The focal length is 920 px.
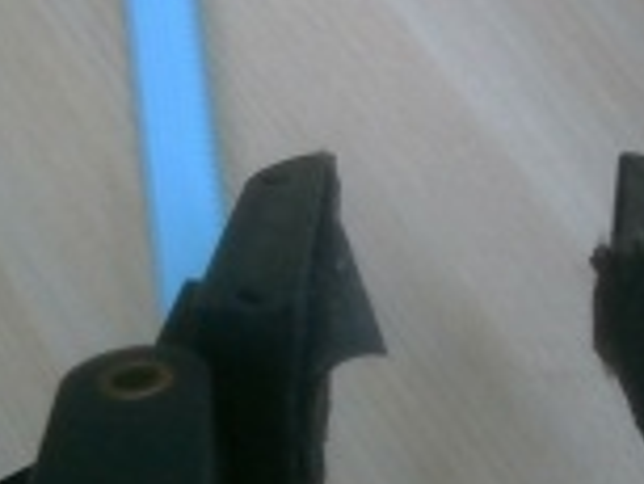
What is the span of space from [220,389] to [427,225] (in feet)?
0.291

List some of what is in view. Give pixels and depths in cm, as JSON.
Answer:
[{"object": "handle", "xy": [162, 18], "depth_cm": 15.8}]

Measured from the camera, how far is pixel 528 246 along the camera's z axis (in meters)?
0.156

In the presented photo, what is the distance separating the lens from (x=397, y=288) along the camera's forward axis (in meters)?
0.155

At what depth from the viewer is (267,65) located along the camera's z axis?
0.164 metres

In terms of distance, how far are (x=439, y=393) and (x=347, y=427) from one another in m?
0.016

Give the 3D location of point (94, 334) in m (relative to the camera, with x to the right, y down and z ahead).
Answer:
(-0.037, 0.015, 0.156)

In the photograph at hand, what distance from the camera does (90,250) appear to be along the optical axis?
159 mm

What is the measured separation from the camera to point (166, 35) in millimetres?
157

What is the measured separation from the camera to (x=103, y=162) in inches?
6.37

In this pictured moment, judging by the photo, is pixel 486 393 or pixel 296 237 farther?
pixel 486 393

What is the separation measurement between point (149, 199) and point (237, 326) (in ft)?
0.286

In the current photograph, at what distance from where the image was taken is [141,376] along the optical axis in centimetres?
7.0

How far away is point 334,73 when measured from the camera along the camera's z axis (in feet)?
0.535

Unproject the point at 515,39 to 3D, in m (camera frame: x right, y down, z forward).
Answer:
(0.036, -0.037, 0.163)
